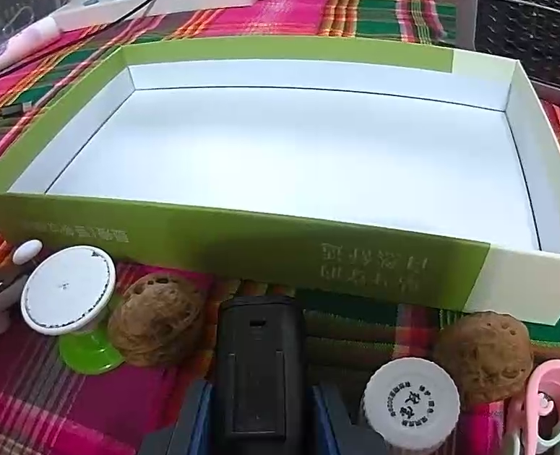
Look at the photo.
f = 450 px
Question: I want to know how far the spot at (x=399, y=436) is from the camera. Tell me briefly.
Answer: Close to 100 mm.

Question: Along the viewing direction, how far away is the spot at (x=430, y=124)? Answer in a sentence.
Answer: I'd estimate 224 mm.

Question: From the camera, how far is the spot at (x=559, y=68)? Tell me briefly.
Answer: Around 217 mm.

Question: Range to the spot at (x=15, y=284)? Tell me briefly.
Answer: Depth: 141 mm.

Question: Distance between the spot at (x=15, y=284) and the spot at (x=446, y=11) please
Tell me briefly.
Answer: Around 422 mm, point to point.

